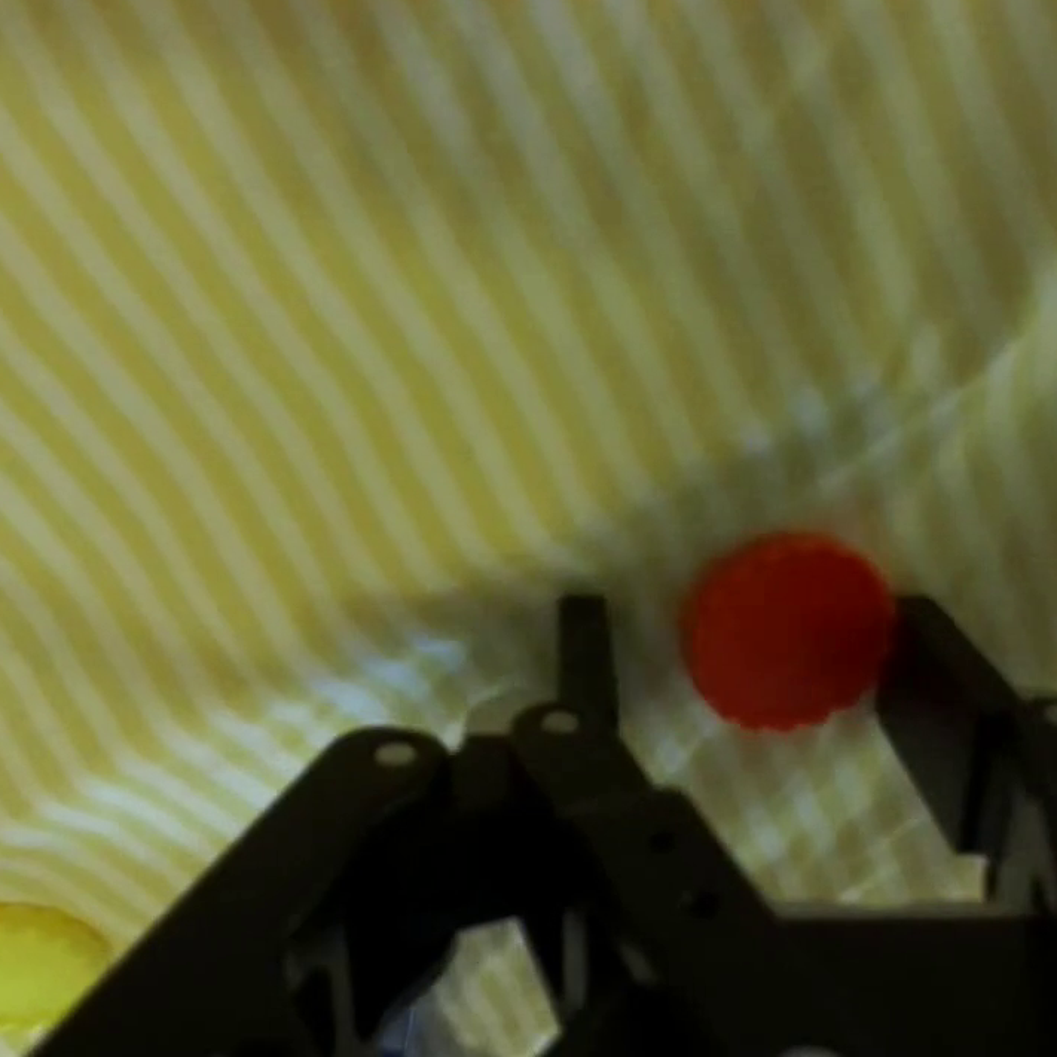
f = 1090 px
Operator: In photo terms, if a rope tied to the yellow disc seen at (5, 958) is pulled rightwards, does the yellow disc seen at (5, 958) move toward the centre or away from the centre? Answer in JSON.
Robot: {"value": "toward the centre"}
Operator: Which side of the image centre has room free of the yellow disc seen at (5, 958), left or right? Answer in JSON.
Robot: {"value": "right"}
